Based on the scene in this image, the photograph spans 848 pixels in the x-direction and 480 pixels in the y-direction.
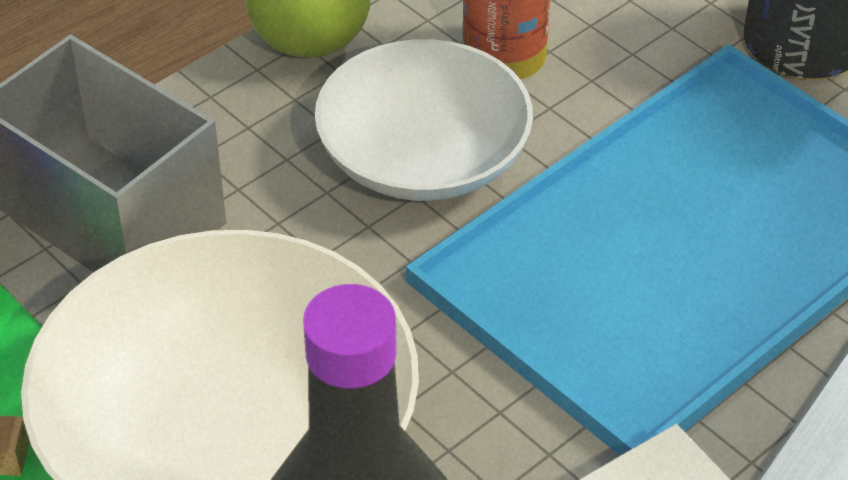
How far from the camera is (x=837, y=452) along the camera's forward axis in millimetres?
919

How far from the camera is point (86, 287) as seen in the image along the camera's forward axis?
3.098 feet

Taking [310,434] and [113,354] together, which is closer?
[310,434]

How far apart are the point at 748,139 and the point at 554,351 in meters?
0.199

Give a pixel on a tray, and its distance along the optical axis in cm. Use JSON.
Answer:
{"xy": [660, 252], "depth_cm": 102.1}

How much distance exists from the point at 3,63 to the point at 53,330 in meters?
1.171

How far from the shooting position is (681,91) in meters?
1.105

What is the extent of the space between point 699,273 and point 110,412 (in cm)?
32.4

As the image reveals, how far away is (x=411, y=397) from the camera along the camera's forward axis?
89.6cm

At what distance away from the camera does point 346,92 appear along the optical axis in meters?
1.082

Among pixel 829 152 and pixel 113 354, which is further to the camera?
pixel 829 152

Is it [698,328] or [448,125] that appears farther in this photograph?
[448,125]

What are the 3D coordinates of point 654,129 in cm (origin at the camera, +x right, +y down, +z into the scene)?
(13.5, -6.5, 108.7)

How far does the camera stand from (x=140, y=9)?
6.896 feet

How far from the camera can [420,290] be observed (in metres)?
1.002

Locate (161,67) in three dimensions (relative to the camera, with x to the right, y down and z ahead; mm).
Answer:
(-287, -189, 2036)

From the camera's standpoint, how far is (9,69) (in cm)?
203.3

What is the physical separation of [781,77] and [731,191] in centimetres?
10.7
